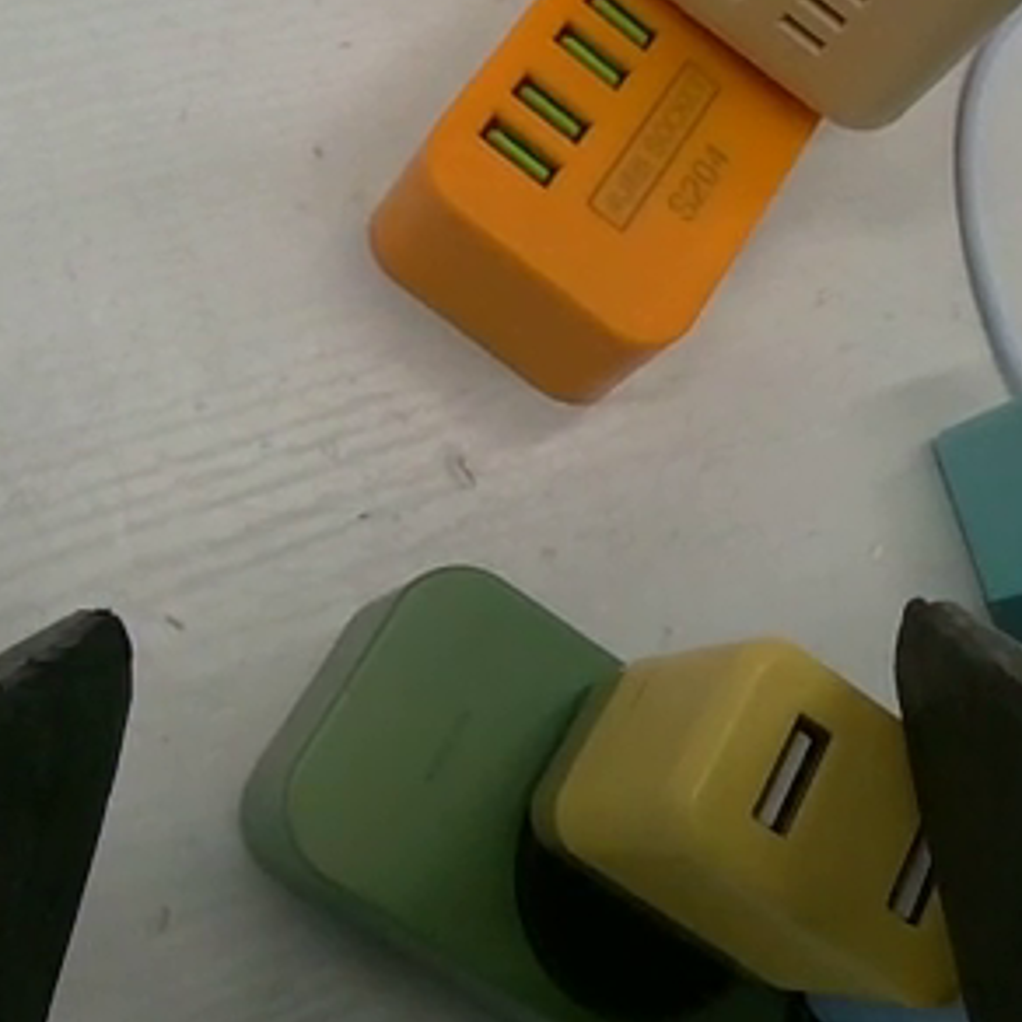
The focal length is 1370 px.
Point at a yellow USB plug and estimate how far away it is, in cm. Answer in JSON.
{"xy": [733, 785], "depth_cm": 14.2}
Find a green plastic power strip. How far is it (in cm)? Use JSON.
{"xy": [383, 803], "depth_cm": 17.0}
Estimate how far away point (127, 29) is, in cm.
21.6
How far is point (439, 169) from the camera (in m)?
0.20
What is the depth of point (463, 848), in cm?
17.2
